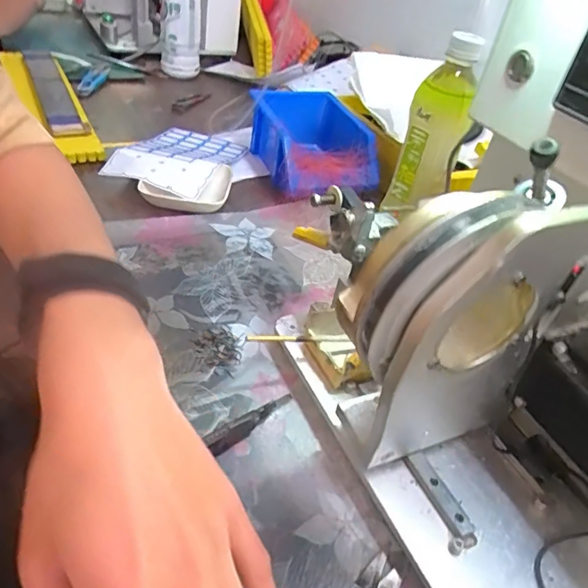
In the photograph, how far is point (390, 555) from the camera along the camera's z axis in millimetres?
312

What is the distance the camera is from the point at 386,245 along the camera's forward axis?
0.815ft

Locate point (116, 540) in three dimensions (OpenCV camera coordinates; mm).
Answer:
(-64, 89, 182)

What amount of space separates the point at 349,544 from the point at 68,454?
193mm

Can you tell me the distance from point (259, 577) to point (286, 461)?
12.5 centimetres

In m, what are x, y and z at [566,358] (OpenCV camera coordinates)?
(0.162, 0.039, 0.300)

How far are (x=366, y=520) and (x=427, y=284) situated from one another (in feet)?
0.585

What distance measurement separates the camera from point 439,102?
514 millimetres

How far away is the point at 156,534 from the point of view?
190 millimetres

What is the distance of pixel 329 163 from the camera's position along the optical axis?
63.4 centimetres

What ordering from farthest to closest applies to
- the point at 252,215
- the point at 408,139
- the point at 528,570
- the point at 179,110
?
1. the point at 179,110
2. the point at 252,215
3. the point at 408,139
4. the point at 528,570

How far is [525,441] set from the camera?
370 mm

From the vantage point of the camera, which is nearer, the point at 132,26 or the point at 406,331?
the point at 406,331

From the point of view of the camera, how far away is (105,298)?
257 millimetres

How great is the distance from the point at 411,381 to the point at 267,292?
0.801 feet

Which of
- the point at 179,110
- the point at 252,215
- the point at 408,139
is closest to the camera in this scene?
the point at 408,139

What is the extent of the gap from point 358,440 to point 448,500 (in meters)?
0.067

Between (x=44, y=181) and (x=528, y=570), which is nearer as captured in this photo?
(x=528, y=570)

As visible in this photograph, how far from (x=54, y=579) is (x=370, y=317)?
17.2 cm

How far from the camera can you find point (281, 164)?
596 mm

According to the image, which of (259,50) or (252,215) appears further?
(259,50)

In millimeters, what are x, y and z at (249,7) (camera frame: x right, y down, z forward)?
(-87, -568, 1000)

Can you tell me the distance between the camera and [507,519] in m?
0.321
